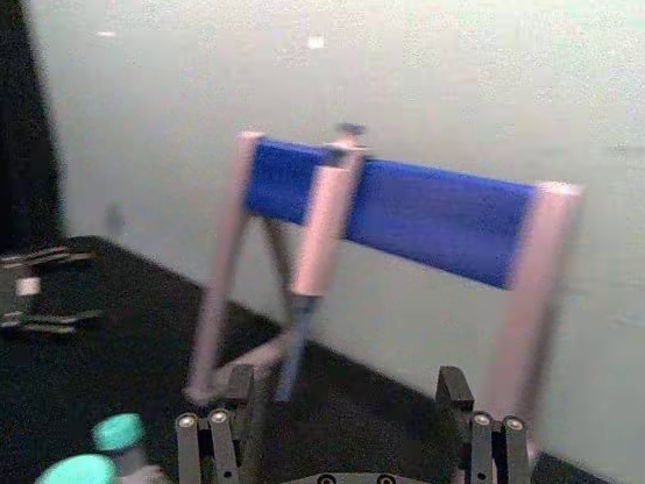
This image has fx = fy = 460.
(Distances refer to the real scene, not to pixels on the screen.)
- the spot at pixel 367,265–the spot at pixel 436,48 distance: 23.5 cm.
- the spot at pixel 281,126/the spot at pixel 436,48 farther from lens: The spot at pixel 281,126.
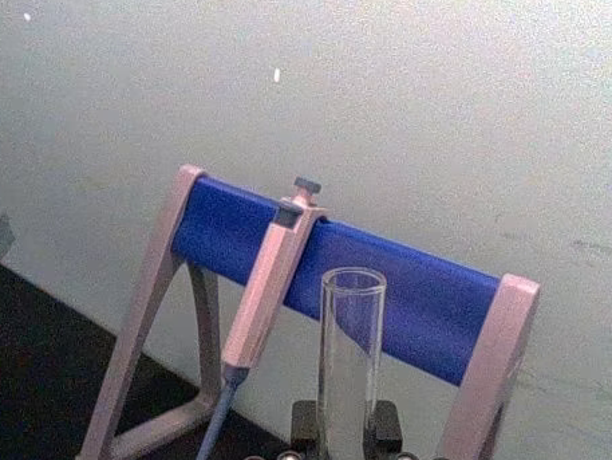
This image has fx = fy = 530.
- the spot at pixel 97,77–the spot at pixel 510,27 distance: 48.8 cm.
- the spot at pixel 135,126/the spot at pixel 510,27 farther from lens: The spot at pixel 135,126.
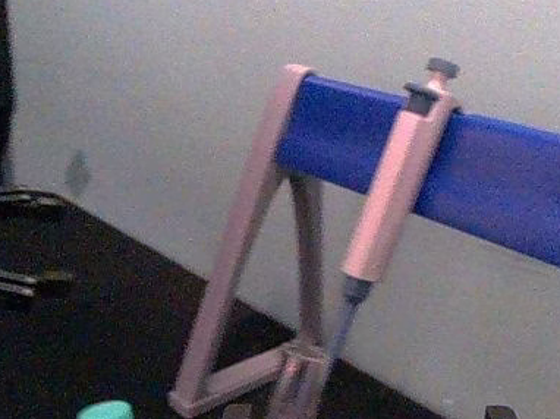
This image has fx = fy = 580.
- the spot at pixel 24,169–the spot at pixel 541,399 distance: 85.6 cm.
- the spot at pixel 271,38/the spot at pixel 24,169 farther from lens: The spot at pixel 24,169.
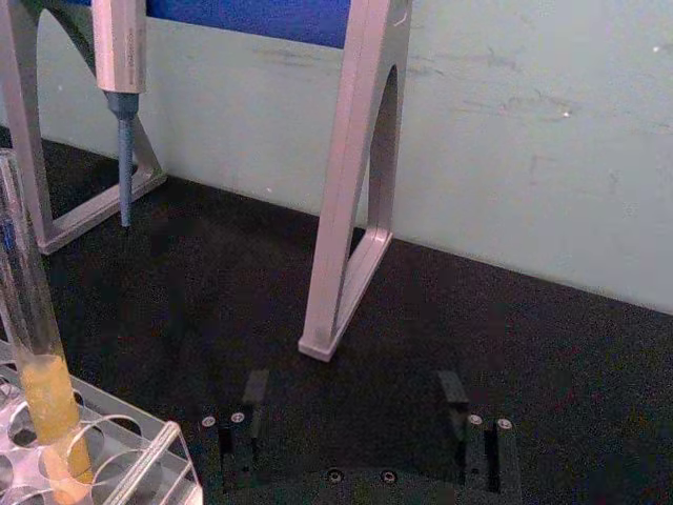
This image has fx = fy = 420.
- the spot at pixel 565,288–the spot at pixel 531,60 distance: 20.8 cm.
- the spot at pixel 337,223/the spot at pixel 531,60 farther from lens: The spot at pixel 531,60.
